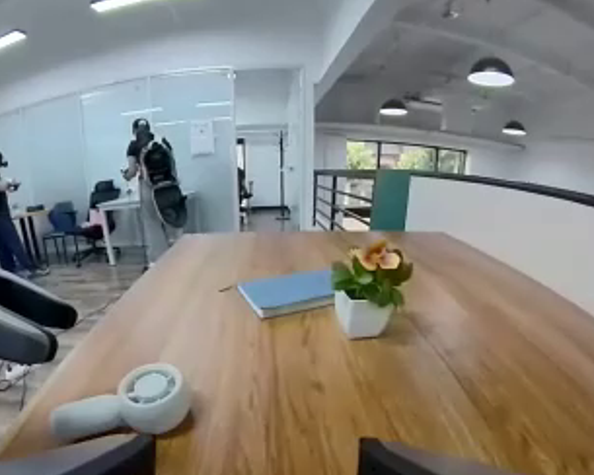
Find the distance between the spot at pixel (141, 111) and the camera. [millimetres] Roughly 3728 mm.
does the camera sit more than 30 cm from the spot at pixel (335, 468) No.
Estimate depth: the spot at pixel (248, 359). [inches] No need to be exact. Maybe 14 in.
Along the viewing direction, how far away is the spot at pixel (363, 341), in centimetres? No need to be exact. Maybe 41 cm.
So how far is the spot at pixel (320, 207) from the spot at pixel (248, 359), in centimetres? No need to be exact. approx 406 cm
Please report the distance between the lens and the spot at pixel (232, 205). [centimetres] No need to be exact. Roughly 415 cm.
